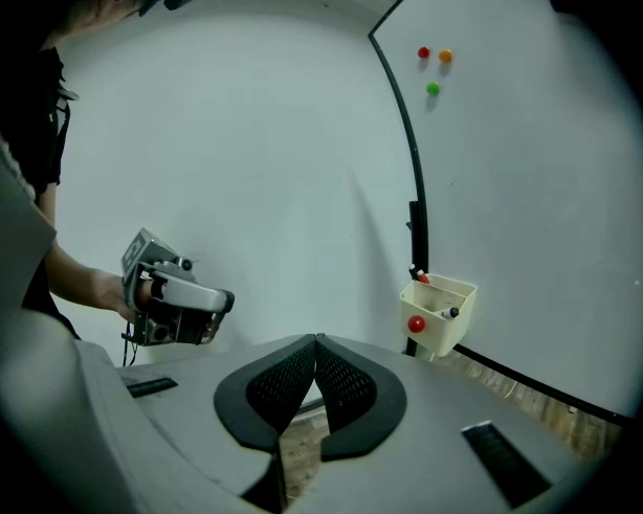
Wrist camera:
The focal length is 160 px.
Compared with point [280, 273], is the marker seen at [449, 313] closer to the camera?

yes

Is the camera closer to the box seen at [444, 342] than to point [359, 266]?

yes

Point [178, 317] and point [325, 319]: how much farther off is the second one? Answer in a sentence.

Subtracting the depth of point [178, 317] from that of point [325, 319] gives 62.1 centimetres.

Give an estimate of the distance between the marker seen at [449, 313] and the box seen at [444, 342]. Answer in a sentence.

The vector from the marker seen at [449, 313] to the box seen at [444, 342] has a length of 5.9 centimetres.

what is distance of point [221, 147] to the camera
Answer in a sentence.

From the look of it, point [221, 147] is 50.0 centimetres from the camera.

Measure the straight-line distance from point [459, 216] to point [359, 266]. Answer in a sentence.

Between point [459, 216] and point [359, 266], the distance is 58.8 centimetres.

How far is point [459, 216] from me, looking through this camera? Answer in a sentence.

From where the picture was taken, point [459, 216] is about 23.8 centimetres away.

